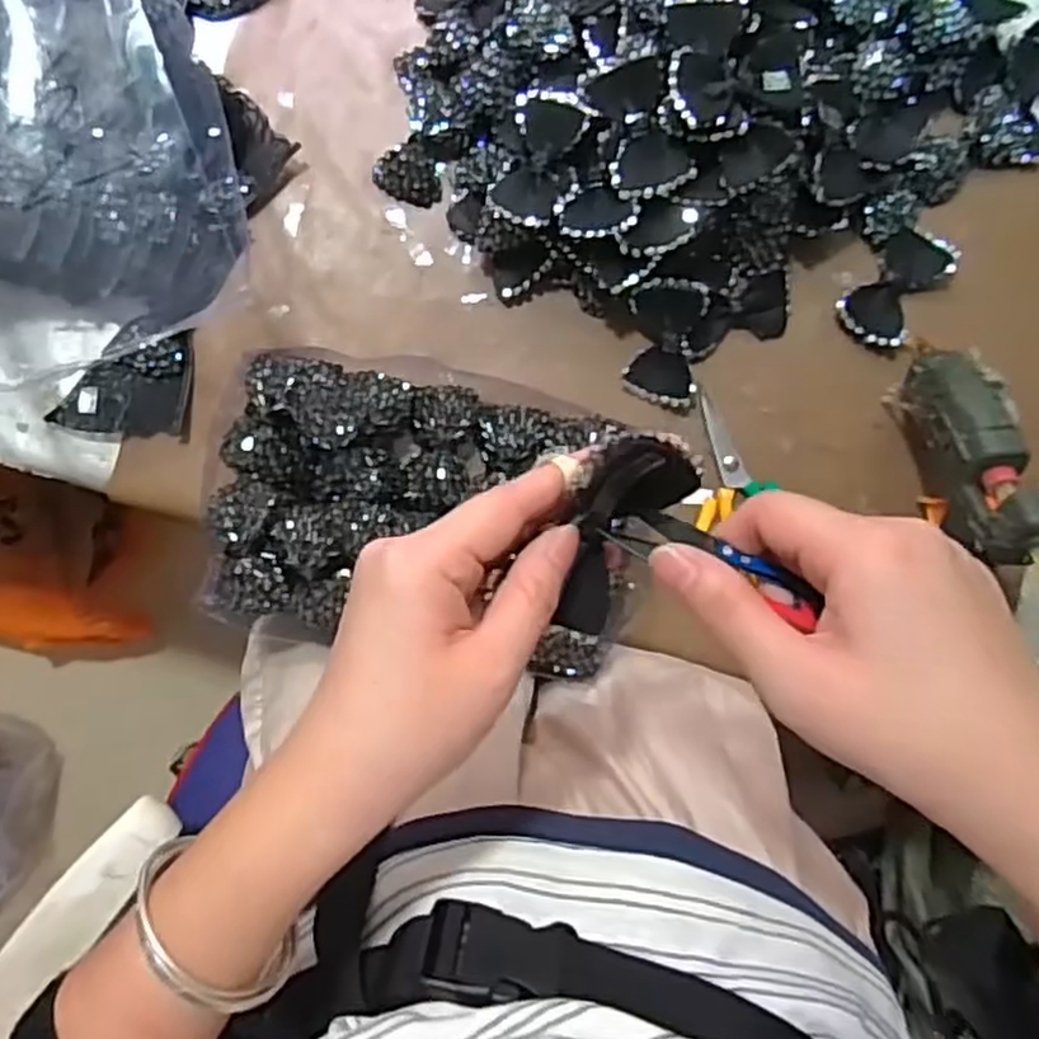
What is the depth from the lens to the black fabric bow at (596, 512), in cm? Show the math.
Opposite edges: (668, 438), (551, 623)
Real size parallel to the image plane ≈ 8.1 cm
Size in the image = √((668 - 551)² + (623 - 438)²) = 219 px
Focal length ≈ 840 px
Depth = focal length · real size / size in the image = 840 · 8.1 / 219 = 31.1 cm
